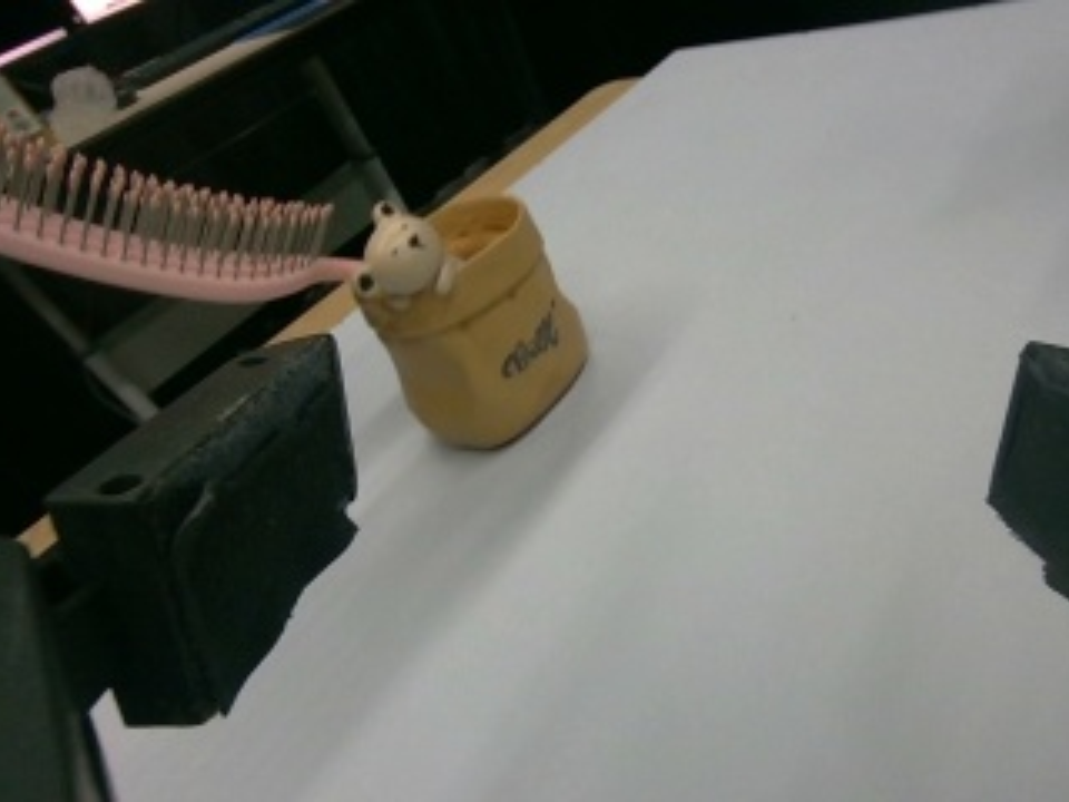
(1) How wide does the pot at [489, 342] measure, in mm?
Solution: 71
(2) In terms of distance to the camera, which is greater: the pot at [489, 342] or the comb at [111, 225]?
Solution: pot
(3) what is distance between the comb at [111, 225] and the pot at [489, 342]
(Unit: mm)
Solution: 123
